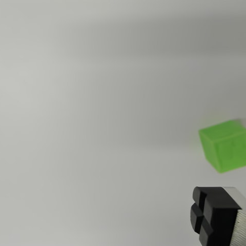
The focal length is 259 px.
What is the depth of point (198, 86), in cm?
40.3
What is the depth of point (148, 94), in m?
0.409
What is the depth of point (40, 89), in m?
0.414
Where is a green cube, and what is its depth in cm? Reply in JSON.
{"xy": [228, 145], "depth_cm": 36.6}
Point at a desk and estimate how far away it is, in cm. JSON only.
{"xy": [91, 93], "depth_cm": 41.2}
